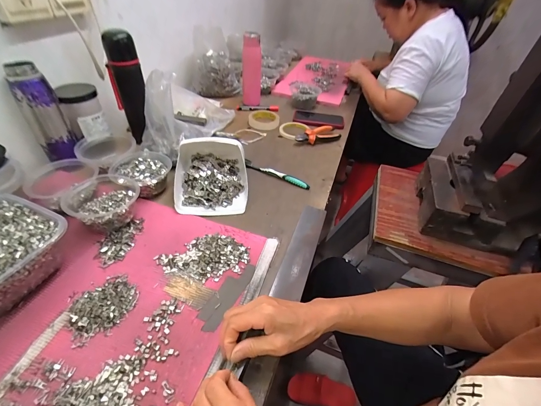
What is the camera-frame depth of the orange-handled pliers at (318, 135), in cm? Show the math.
Edge pixels: (296, 141), (339, 133)
True size across the line of sight ≈ 12.9 cm
Apparent size = sqrt((339 - 296)^2 + (141 - 133)^2) = 44 px
Focal length ≈ 260 px
Depth = focal length * true size / apparent size = 260 * 12.9 / 44 = 76.2 cm
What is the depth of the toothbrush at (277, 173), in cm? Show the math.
Edge pixels: (244, 162), (309, 187)
True size across the line of sight ≈ 16.9 cm
Apparent size = sqrt((309 - 244)^2 + (187 - 162)^2) = 70 px
Depth = focal length * true size / apparent size = 260 * 16.9 / 70 = 62.8 cm
